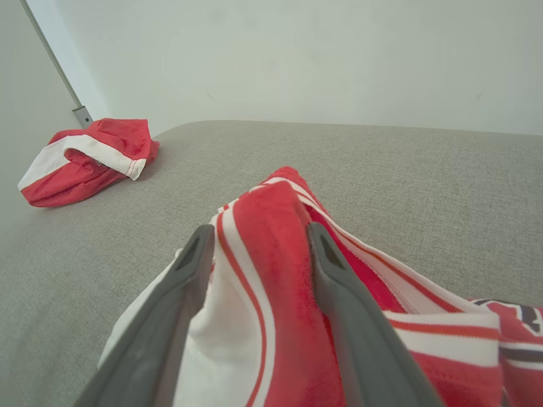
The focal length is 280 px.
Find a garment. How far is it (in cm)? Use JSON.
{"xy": [90, 157], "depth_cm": 35.4}
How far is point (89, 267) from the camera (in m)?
0.274
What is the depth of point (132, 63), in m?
0.825
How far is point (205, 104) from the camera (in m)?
0.761
